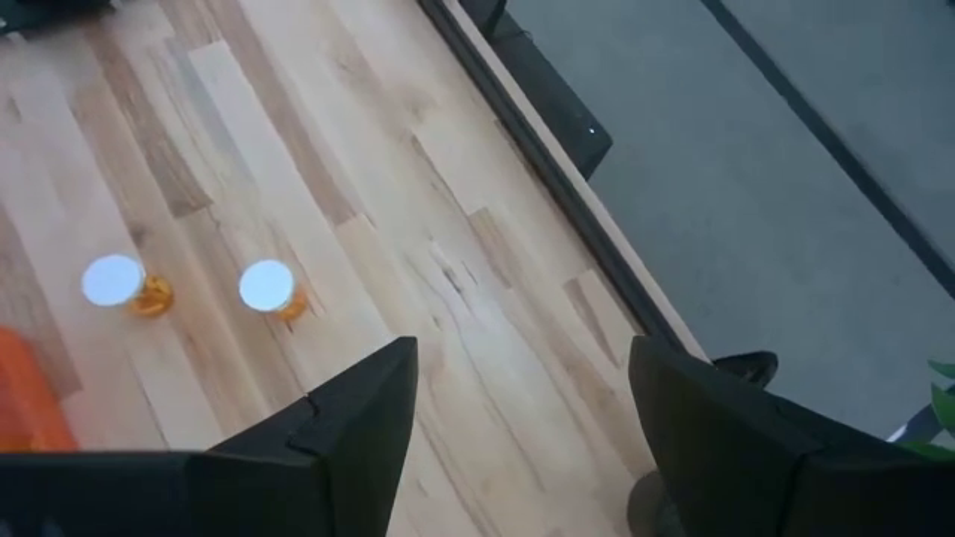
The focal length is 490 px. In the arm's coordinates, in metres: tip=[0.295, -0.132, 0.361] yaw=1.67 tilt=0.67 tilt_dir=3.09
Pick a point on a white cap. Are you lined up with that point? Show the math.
White cap: pixel (114, 276)
Where the gripper would land if it went straight down: (444, 404)
Offset right in the image ≈ -0.283 m
Offset up in the image ≈ 0.099 m
Image right, in the arm's axes = (cos(yaw), sin(yaw)) = (cos(1.67), sin(1.67)) = (-0.099, 0.995)
Image up, in the arm's axes = (-sin(yaw), cos(yaw)) = (-0.995, -0.099)
Move = offset right × image right + offset up × image up = -0.283 × (-0.099, 0.995) + 0.099 × (-0.995, -0.099) = (-0.070, -0.291) m
New position = tip + move = (0.295, -0.132) + (-0.070, -0.291) = (0.225, -0.423) m
Length of the move = √((-0.070)² + (-0.291)²) = 0.299 m
Lined up (within 0.02 m)? 0.299 ≥ 0.02, so no
